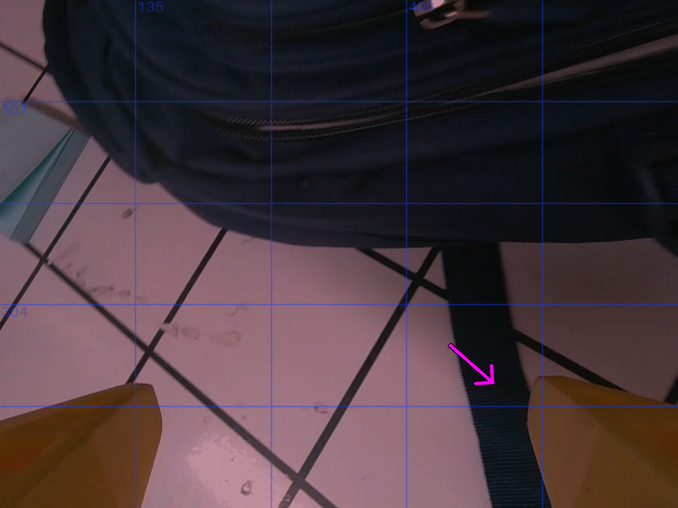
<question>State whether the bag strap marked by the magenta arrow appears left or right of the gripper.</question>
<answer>Right.</answer>
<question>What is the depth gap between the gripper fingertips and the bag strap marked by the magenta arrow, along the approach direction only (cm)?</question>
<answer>6.5cm.</answer>
